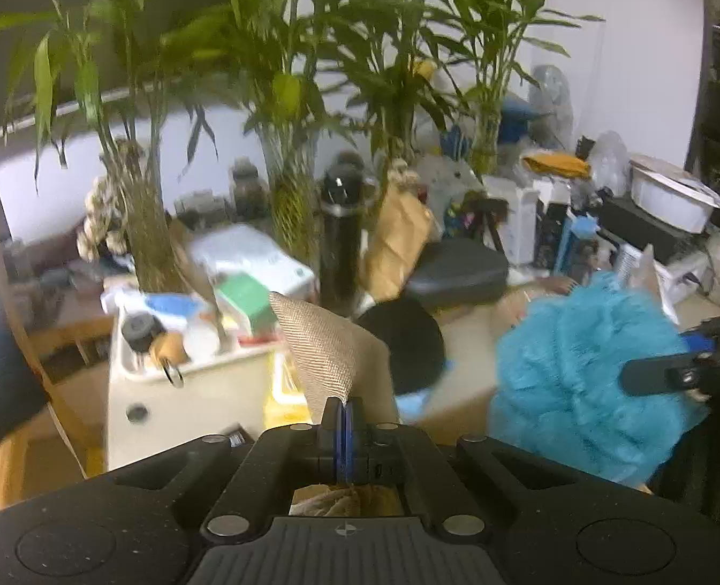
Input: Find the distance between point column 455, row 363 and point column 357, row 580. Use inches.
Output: 22.1
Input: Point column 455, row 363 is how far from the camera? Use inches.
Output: 23.0
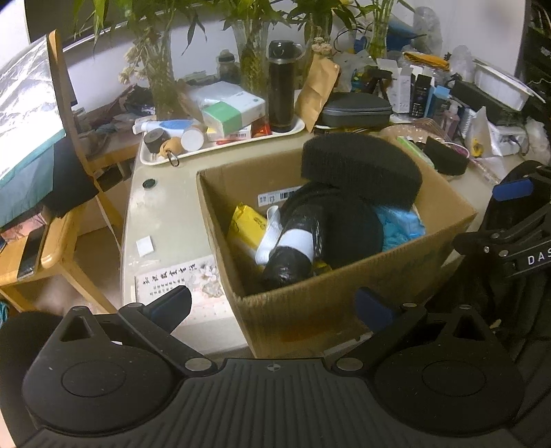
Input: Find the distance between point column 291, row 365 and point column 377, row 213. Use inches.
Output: 8.7
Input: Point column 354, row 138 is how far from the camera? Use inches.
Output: 10.2
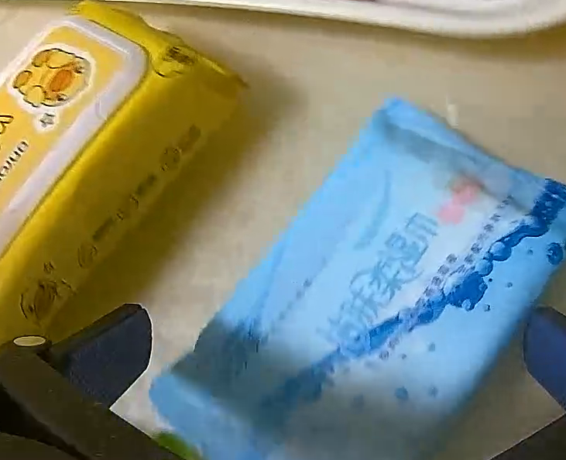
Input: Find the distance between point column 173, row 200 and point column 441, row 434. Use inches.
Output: 4.8
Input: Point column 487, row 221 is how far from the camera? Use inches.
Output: 5.9
